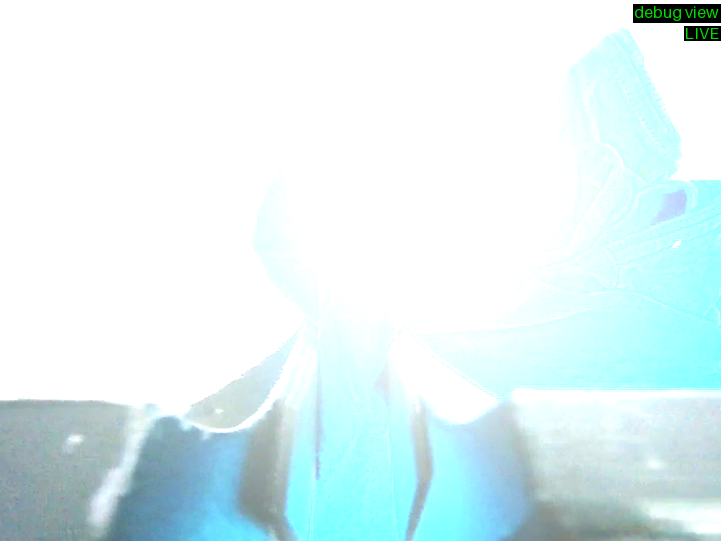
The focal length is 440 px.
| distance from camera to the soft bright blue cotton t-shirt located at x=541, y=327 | 162 millimeters |
